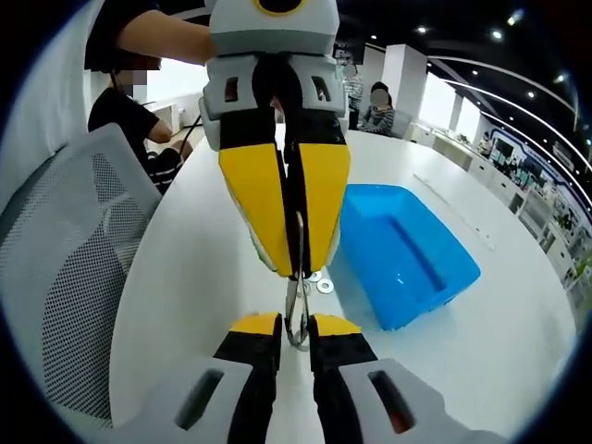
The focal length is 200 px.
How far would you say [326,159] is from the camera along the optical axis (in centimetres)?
7.0

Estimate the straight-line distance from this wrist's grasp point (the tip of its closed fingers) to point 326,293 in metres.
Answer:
0.052

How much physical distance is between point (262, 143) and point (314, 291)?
0.142 metres

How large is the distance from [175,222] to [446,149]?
11.425ft

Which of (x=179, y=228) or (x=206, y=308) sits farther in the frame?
(x=179, y=228)

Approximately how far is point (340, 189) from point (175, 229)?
221 mm

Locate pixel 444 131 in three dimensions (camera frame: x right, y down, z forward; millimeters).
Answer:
(4220, -2693, 3907)

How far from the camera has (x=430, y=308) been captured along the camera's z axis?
107mm

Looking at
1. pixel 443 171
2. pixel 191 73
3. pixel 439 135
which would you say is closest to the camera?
pixel 443 171

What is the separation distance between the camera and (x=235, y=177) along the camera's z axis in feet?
0.207

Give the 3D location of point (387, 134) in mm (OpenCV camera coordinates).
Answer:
(1024, -1037, 1875)

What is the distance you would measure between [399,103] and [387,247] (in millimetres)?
4396

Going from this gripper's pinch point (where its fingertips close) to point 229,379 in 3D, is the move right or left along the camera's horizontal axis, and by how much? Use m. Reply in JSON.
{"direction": "left", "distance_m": 0.025}

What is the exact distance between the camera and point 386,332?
0.465 ft

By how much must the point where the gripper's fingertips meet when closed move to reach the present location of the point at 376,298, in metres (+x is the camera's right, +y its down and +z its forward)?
(0.067, 0.003, 0.031)

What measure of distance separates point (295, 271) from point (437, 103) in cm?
603.5

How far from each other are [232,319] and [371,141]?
0.751 m

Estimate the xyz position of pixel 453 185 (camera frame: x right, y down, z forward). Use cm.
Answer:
(50.1, -13.0, 46.6)

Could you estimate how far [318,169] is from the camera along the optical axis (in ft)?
0.227

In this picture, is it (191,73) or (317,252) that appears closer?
(317,252)

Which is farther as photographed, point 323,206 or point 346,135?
point 346,135

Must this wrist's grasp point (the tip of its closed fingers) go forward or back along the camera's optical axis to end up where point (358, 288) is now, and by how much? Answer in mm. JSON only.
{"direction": "forward", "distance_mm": 53}

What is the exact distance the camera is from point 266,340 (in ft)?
0.243

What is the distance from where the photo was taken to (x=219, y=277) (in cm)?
17.2

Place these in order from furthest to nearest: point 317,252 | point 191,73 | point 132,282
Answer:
point 191,73 → point 132,282 → point 317,252

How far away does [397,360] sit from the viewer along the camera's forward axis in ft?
0.393

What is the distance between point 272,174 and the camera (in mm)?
65
